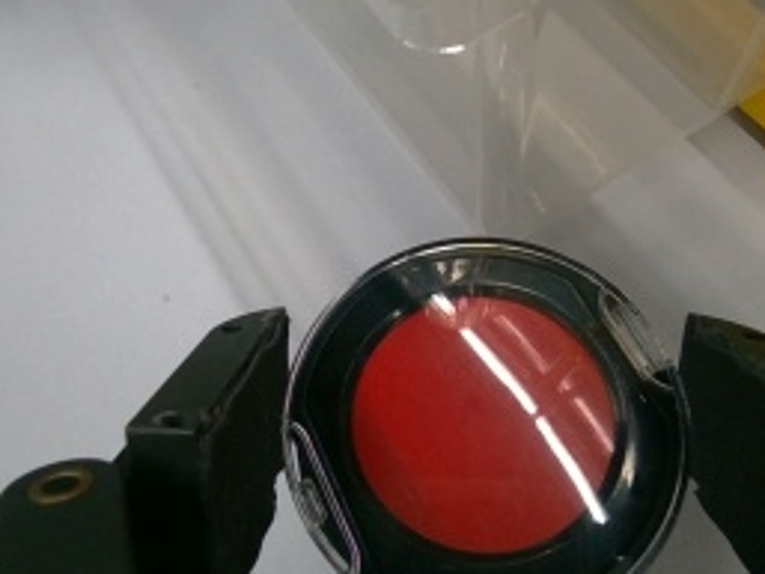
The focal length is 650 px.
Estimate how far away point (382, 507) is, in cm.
8.3
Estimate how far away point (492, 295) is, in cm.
9.3
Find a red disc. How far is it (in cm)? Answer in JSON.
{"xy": [483, 426], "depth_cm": 8.6}
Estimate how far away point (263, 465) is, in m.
0.08
